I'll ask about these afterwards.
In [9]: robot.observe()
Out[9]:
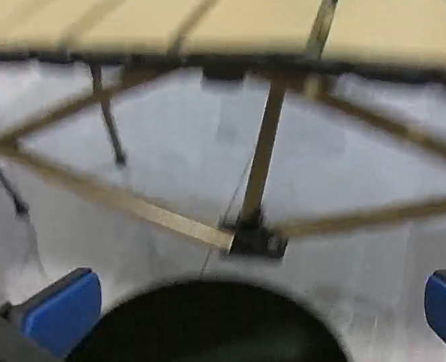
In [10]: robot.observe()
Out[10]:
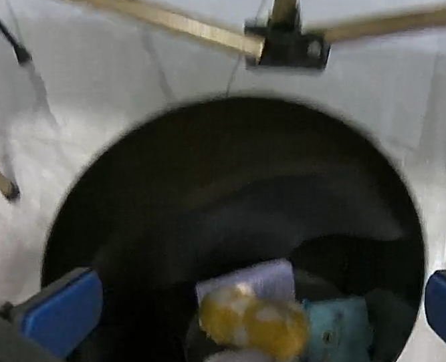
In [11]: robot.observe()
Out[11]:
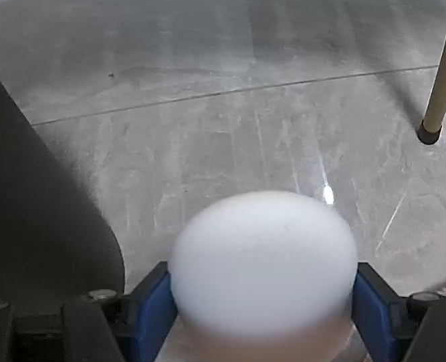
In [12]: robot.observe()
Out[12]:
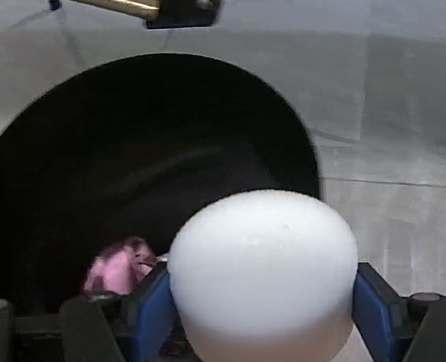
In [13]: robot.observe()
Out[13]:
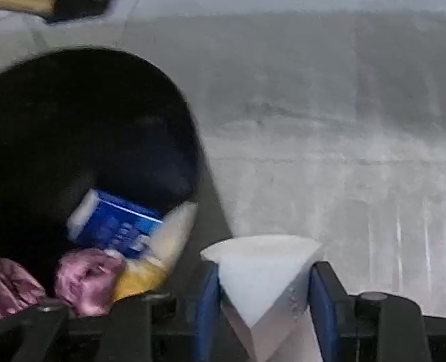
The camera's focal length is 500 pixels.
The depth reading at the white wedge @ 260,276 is 5.3in.
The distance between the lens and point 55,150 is 15.6in.
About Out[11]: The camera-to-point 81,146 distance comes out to 21.5in.
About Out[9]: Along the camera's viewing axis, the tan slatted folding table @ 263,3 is 8.9in out.
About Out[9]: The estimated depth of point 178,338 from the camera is 16.6in.
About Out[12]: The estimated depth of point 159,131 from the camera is 15.3in.
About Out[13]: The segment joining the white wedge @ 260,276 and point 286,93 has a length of 19.9in.
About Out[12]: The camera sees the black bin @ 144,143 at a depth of 15.6in.
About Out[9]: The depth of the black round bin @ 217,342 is 17.1in.
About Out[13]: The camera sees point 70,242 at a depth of 18.3in.
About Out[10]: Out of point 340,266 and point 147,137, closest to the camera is point 147,137.
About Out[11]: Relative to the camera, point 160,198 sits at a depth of 19.7in.
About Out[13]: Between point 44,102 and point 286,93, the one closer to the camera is point 44,102.
